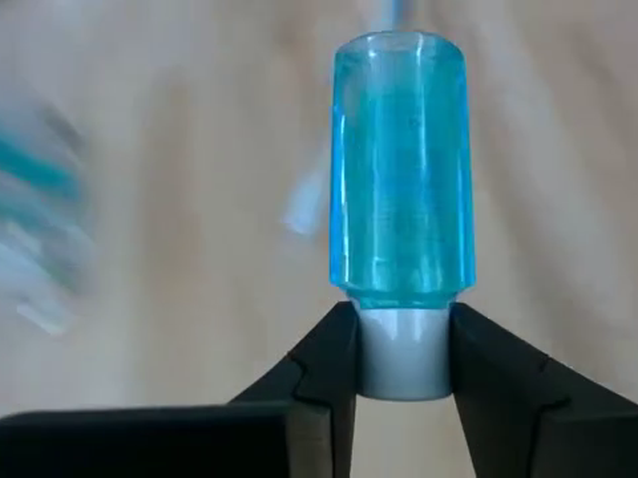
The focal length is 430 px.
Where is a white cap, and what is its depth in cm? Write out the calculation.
Position in the image: (403, 332)
Edges: (404, 310), (405, 400)
Size in pixels = sqrt((405 - 404)^2 + (400 - 310)^2) = 90 px
Actual size: about 1.9 cm
Distance = focal length * actual size / size in pixels = 430 * 1.9 / 90 = 9.1 cm
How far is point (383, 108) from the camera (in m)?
0.102
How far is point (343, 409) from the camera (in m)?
0.070
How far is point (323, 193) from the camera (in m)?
0.259
